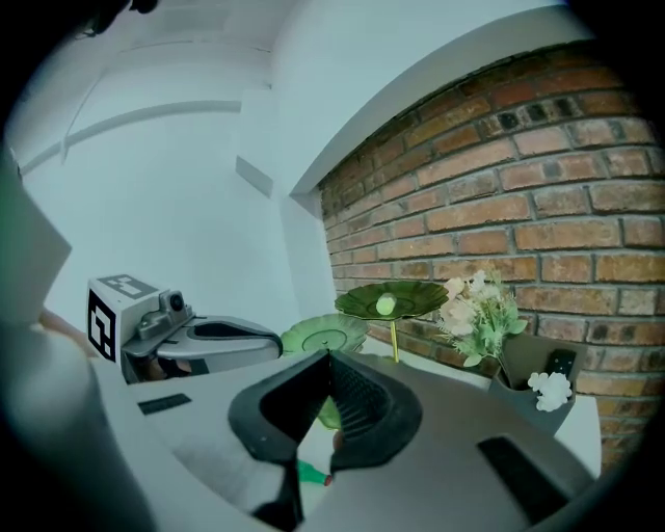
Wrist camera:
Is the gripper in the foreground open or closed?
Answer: The gripper is open, with a gap between its jaws.
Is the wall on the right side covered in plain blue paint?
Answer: No, the wall on the right is brick.
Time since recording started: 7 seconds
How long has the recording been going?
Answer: 7 seconds
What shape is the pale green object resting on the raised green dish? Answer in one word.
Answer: Round
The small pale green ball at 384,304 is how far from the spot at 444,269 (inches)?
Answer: I get 9.5 inches.
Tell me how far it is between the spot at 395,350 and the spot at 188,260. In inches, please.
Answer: I get 32.1 inches.
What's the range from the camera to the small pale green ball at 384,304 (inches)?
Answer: It's 8.2 inches away.
